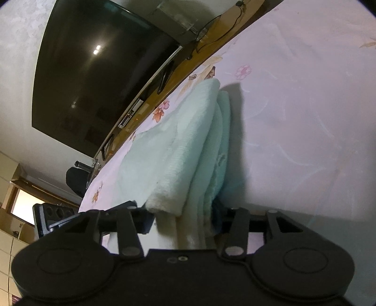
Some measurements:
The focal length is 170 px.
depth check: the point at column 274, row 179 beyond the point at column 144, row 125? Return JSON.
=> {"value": false}
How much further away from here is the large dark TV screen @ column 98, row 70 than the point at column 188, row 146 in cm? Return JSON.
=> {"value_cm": 61.0}
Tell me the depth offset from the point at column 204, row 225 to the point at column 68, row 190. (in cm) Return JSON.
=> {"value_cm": 249.1}
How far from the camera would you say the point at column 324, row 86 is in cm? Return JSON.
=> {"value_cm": 9.8}
